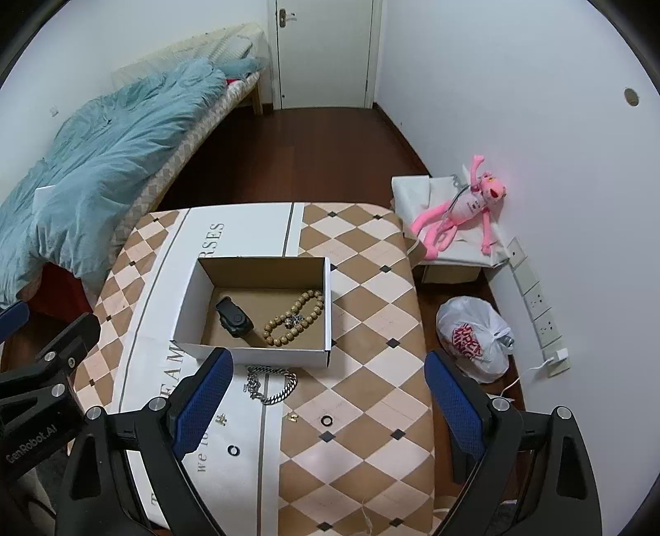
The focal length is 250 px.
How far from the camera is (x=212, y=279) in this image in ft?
1.138

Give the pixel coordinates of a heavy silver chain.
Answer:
(272,384)

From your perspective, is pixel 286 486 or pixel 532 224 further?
pixel 532 224

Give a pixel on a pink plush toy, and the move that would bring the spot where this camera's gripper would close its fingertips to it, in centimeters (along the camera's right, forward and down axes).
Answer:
(462, 210), offset (45.9, 63.1, -27.5)

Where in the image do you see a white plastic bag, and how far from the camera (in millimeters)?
[470,338], 594 millimeters

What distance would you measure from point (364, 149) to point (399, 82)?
0.618 metres

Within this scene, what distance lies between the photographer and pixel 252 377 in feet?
0.962

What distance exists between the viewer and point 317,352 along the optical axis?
0.820ft

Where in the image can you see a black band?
(234, 318)

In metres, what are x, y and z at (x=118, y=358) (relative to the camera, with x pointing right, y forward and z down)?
(-0.331, 0.286, 0.124)

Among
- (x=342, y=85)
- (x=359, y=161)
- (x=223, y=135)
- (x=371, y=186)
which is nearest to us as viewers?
(x=371, y=186)

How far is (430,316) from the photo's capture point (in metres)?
0.840

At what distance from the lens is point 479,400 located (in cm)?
6.7

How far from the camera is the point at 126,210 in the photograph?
1.526ft

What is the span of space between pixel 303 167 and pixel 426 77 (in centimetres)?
90.1

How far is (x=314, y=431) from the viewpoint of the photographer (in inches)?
10.21

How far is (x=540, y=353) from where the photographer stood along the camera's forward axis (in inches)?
20.95

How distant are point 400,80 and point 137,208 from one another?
177.6cm

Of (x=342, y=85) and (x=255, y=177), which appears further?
(x=342, y=85)

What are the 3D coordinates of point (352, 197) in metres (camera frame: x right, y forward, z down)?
(0.120, 1.208, -0.409)

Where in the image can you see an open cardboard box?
(324, 305)

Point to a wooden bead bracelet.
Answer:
(295,318)

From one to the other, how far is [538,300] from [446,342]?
319 mm
